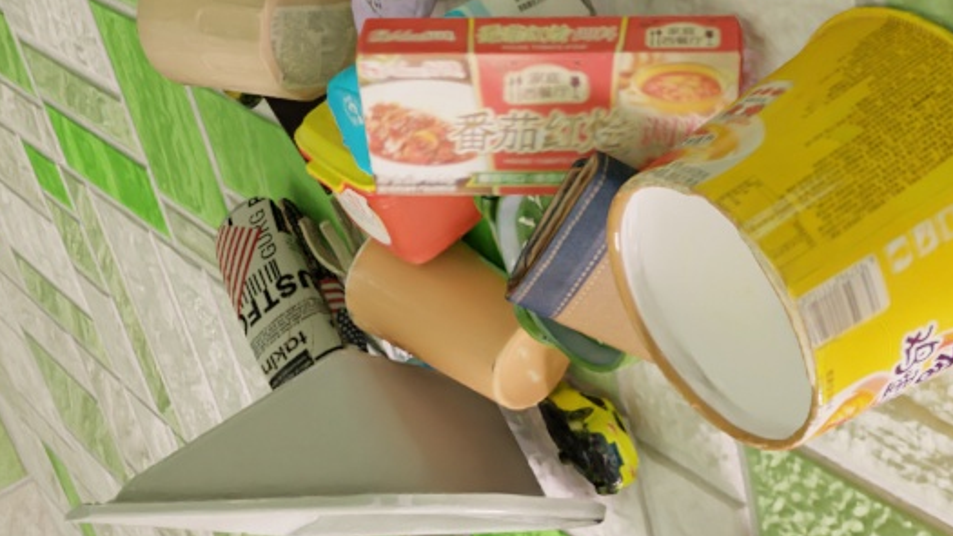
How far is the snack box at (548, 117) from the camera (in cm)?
68.2
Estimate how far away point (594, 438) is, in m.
0.906
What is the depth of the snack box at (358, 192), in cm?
91.3
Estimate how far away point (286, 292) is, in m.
1.113
